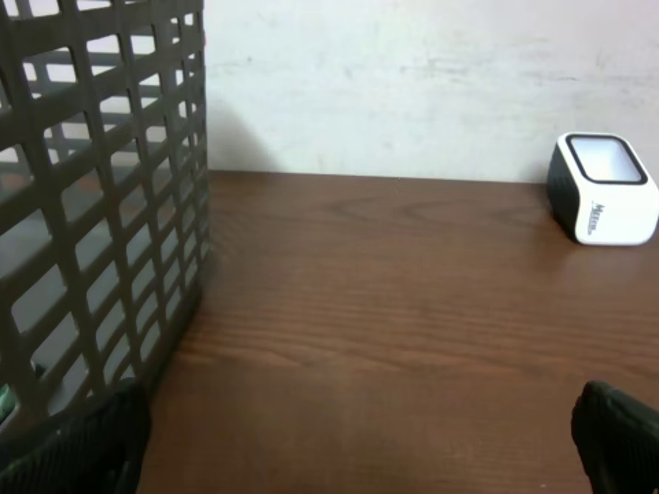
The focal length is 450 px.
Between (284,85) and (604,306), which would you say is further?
(284,85)

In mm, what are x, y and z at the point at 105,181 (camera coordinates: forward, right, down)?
(200, -97, -28)

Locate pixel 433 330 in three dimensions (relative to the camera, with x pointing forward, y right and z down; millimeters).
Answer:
(354, 84, 67)

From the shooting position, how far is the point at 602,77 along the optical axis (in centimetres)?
52.2

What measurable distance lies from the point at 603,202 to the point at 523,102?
17.8 cm

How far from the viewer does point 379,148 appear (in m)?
0.595

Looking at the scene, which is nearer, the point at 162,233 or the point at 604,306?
the point at 162,233

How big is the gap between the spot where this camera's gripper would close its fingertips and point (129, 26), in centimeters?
19.5

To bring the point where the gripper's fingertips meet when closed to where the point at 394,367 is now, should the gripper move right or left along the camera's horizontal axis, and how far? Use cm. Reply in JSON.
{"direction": "right", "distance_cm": 4.3}

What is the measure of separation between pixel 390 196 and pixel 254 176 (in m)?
0.190

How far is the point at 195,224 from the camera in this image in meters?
0.335

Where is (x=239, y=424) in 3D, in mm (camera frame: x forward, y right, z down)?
(284, -56, 112)

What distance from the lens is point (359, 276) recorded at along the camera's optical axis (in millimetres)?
418

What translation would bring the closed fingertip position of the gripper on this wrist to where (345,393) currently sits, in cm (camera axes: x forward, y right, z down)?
(20.8, 0.6, 6.5)

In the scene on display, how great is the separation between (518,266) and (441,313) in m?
0.115

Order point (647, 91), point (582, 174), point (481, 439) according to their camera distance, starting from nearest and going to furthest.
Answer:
point (481, 439)
point (582, 174)
point (647, 91)

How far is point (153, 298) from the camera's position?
28.2 cm

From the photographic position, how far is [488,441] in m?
0.268

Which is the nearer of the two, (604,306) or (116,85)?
(116,85)

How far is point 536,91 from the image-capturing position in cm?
53.8

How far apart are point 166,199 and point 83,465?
216 mm

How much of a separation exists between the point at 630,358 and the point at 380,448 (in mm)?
209

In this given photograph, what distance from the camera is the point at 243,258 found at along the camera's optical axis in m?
0.444

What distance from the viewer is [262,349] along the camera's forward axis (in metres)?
0.339

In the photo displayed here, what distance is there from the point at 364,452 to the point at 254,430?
2.74 inches

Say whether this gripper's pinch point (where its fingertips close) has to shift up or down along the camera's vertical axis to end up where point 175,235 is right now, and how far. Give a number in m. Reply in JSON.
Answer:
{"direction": "up", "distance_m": 0.042}

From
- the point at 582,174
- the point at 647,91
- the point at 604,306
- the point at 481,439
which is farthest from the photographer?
the point at 647,91
